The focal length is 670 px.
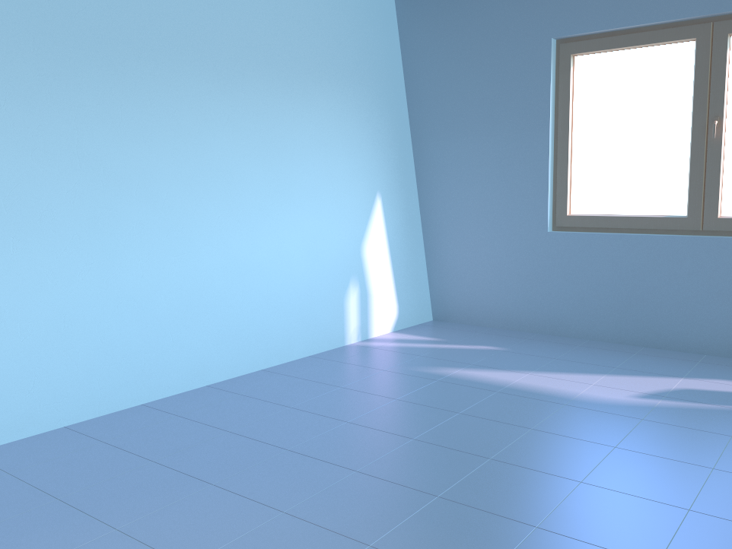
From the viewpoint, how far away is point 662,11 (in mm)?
3999

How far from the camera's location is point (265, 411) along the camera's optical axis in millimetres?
3187

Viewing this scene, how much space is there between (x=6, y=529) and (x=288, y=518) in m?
0.89

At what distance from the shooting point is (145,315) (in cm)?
330

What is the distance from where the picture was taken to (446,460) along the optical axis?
8.53ft

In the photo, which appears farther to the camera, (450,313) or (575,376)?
(450,313)

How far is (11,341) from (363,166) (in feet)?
8.41

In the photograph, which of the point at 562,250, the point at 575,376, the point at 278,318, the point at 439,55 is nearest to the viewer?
the point at 575,376

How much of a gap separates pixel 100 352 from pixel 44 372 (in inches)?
10.5

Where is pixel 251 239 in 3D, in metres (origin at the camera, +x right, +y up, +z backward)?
(-0.64, 0.20, -3.79)

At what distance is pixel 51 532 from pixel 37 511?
18cm

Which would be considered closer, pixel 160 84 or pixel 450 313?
pixel 160 84

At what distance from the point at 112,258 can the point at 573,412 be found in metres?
2.25

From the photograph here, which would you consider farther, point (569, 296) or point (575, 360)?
point (569, 296)

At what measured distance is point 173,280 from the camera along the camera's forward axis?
341 cm

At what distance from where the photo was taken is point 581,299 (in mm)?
4497

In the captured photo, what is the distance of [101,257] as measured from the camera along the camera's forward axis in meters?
3.11

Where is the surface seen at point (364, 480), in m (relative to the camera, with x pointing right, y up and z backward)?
(-0.01, -0.75, -2.43)

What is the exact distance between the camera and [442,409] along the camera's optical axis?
3183 millimetres

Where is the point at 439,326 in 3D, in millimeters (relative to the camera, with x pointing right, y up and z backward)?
(543, -386, -4995)

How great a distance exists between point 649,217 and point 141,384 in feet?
10.3

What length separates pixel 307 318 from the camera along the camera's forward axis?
164 inches

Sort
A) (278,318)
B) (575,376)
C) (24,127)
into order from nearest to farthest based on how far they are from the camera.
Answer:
(24,127)
(575,376)
(278,318)
